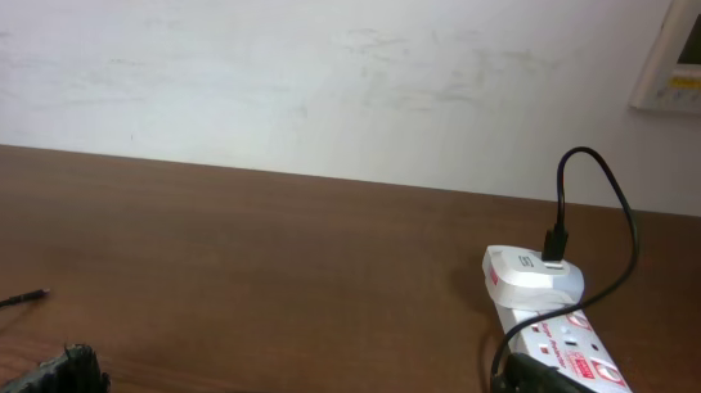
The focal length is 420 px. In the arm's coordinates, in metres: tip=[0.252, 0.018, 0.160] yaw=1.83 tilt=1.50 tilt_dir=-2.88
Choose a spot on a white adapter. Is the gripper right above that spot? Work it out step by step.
White adapter: at (531, 284)
Going straight down, the gripper lands: below the picture
Error right in the picture ≈ 0.186 m
Error up in the picture ≈ 0.201 m
Picture right, in the arm's axes = (cos(yaw), sin(yaw)) = (cos(1.83), sin(1.83)) = (-0.256, 0.967)
Picture up, in the arm's axes = (-sin(yaw), cos(yaw)) = (-0.967, -0.256)
Move = error right · picture right + error up · picture up = 0.186 · (-0.256, 0.967) + 0.201 · (-0.967, -0.256) = (-0.242, 0.128) m
New position = tip + move = (0.252, 0.018) + (-0.242, 0.128) = (0.010, 0.146) m
Distance to move = √((-0.242)² + 0.128²) = 0.274 m
Lined up (within 0.02 m)? 0.274 ≥ 0.02, so no
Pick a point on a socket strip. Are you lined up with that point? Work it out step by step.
Socket strip: at (560, 340)
Going straight down, the gripper lands: below the picture
Error right in the picture ≈ 0.197 m
Error up in the picture ≈ 0.165 m
Picture right, in the arm's axes = (cos(yaw), sin(yaw)) = (cos(1.83), sin(1.83)) = (-0.256, 0.967)
Picture up, in the arm's axes = (-sin(yaw), cos(yaw)) = (-0.967, -0.256)
Move = error right · picture right + error up · picture up = 0.197 · (-0.256, 0.967) + 0.165 · (-0.967, -0.256) = (-0.210, 0.148) m
New position = tip + move = (0.252, 0.018) + (-0.210, 0.148) = (0.042, 0.166) m
Distance to move = √((-0.210)² + 0.148²) = 0.257 m
Lined up (within 0.02 m)? 0.257 ≥ 0.02, so no
